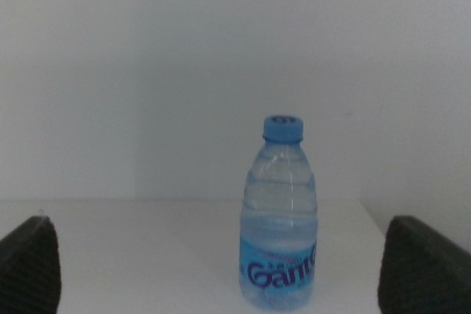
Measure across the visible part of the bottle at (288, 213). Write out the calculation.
Physical size ≈ 6.1 cm
Edges: (242, 212), (317, 214)
Size in pixels = √((317 − 242)² + (214 − 212)²) = 75 px
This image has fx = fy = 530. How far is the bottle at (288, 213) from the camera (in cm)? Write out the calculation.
Distance = focal length × physical size / size in pixels = 530 × 6.1 / 75 = 43.1 cm
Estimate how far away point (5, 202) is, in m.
0.65
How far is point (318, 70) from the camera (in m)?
0.60
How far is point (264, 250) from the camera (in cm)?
42.8
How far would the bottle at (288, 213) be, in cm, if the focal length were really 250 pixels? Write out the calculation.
Distance = focal length × physical size / size in pixels = 250 × 6.1 / 75 = 20.3 cm
